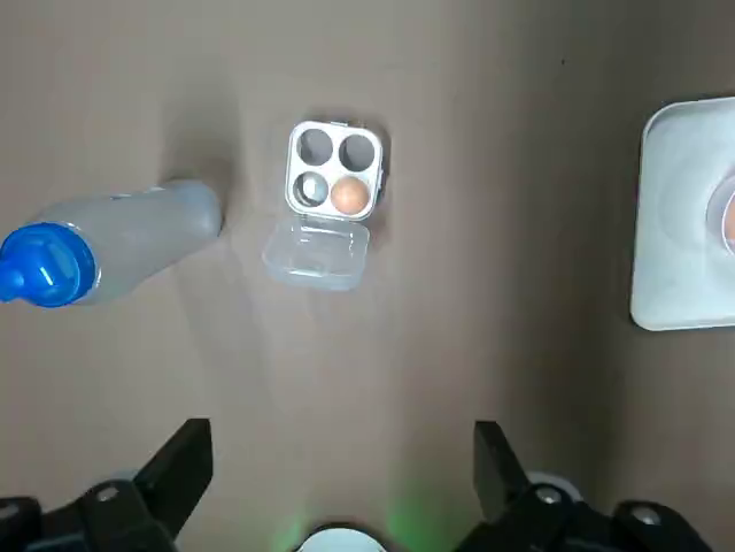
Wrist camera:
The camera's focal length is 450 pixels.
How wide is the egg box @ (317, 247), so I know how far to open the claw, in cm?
10.0 centimeters.
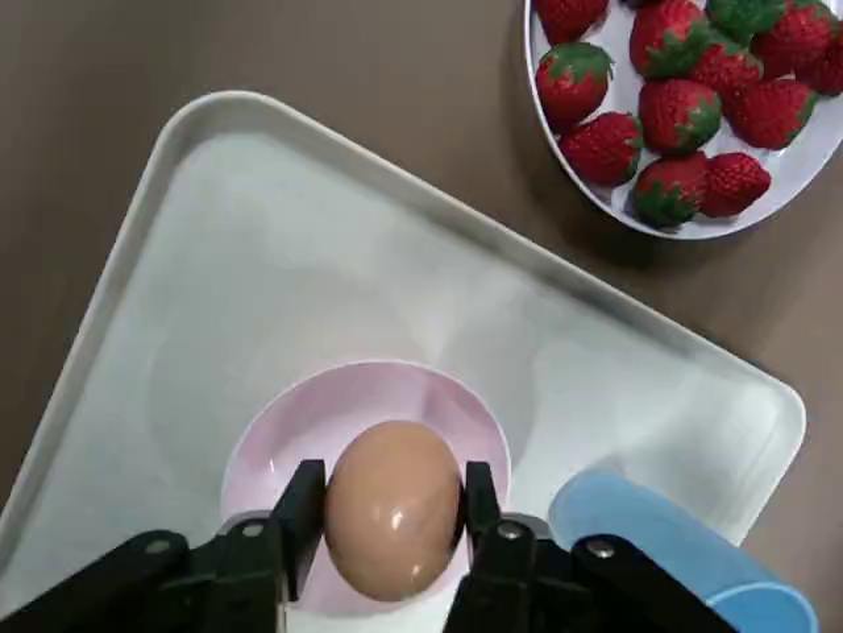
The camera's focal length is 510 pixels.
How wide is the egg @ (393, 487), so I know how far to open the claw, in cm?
3.5 centimeters.
